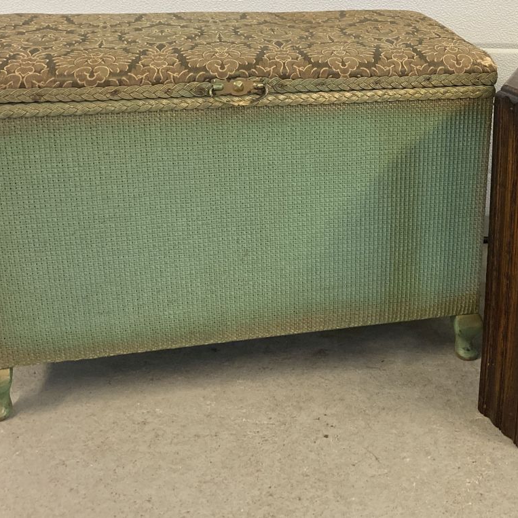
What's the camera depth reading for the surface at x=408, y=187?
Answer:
Maybe 1.93 meters.
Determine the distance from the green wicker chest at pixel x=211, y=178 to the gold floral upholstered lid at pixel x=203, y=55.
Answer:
Straight line: 0.16 meters.
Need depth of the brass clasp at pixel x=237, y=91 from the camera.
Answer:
Close to 1.80 meters.
